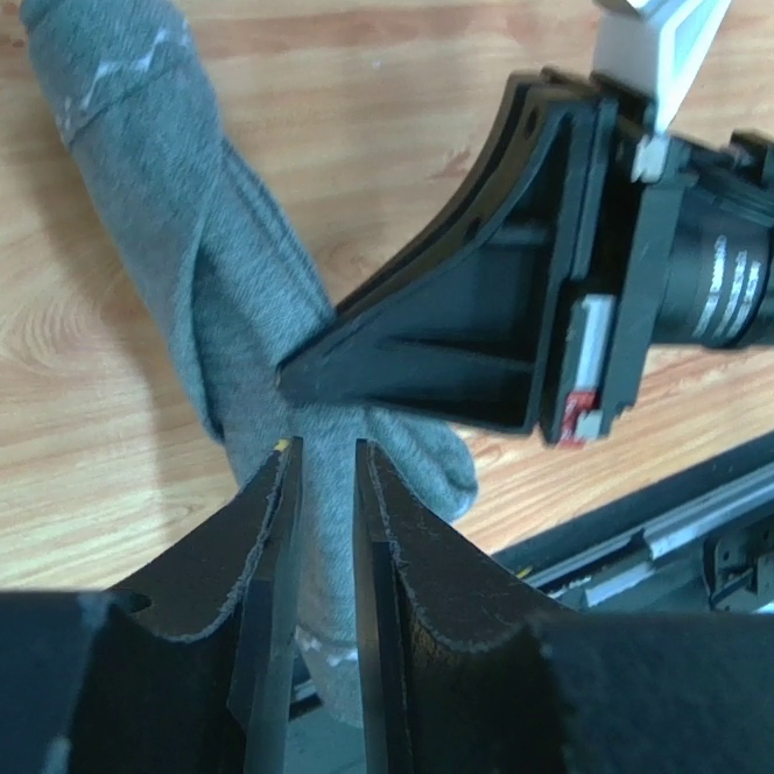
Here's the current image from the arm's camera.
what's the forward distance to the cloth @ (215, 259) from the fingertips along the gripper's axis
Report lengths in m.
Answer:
0.091
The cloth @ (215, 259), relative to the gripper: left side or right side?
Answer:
left
